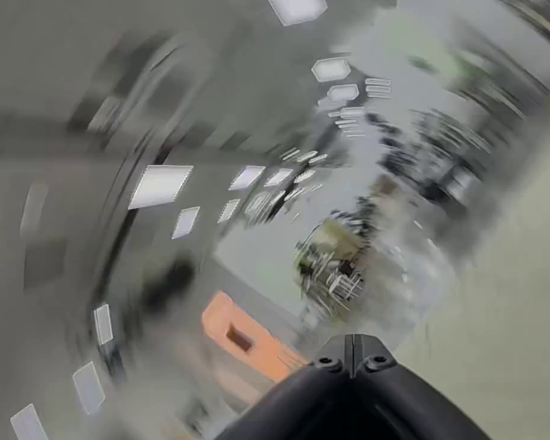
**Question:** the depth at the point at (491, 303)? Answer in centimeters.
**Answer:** 74.9

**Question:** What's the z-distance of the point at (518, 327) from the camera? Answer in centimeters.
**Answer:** 56.9

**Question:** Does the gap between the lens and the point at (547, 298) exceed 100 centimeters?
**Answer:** No

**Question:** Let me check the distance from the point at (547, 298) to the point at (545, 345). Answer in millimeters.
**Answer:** 114

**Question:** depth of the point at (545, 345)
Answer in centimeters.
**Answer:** 45.3

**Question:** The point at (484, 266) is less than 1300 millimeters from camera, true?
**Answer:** Yes

